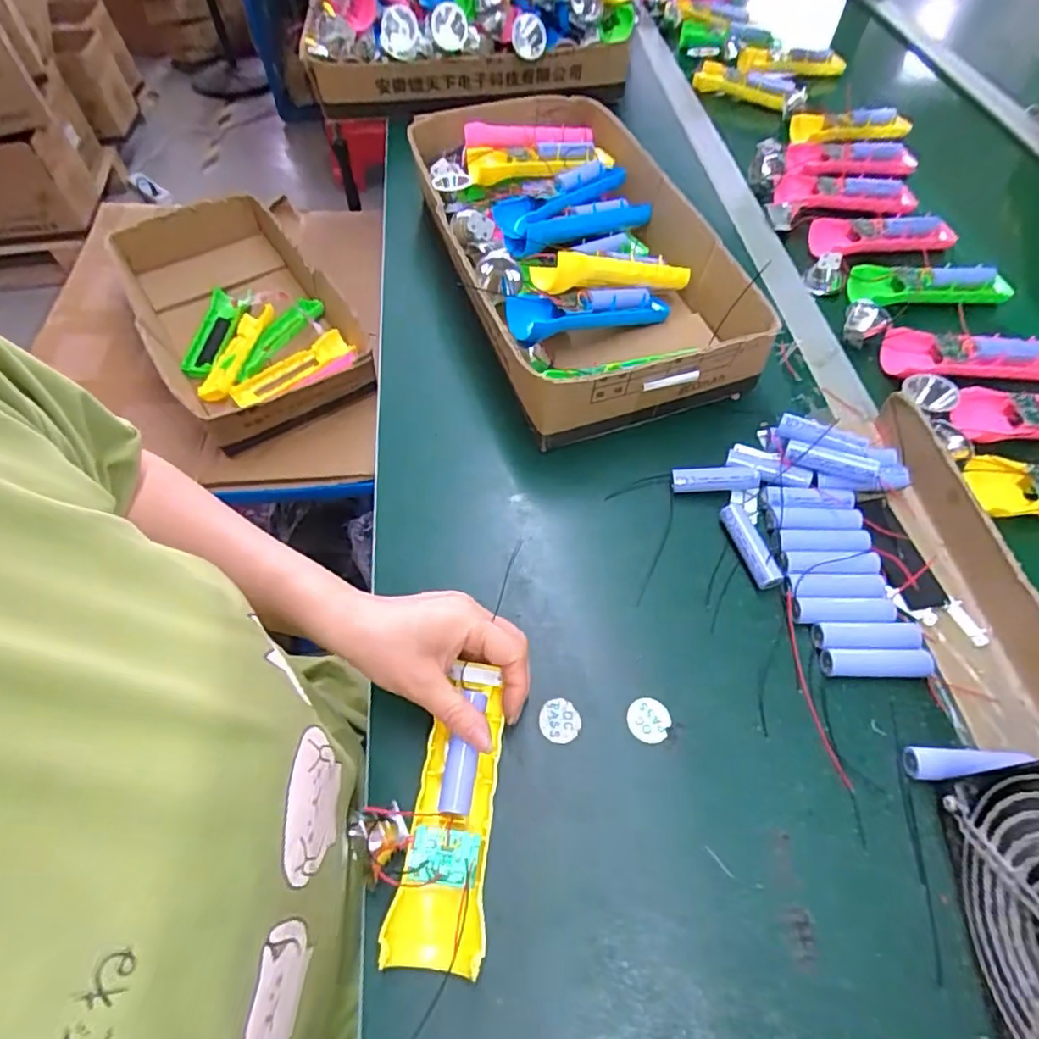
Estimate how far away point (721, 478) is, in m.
0.440
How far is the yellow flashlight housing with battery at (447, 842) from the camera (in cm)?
32.6
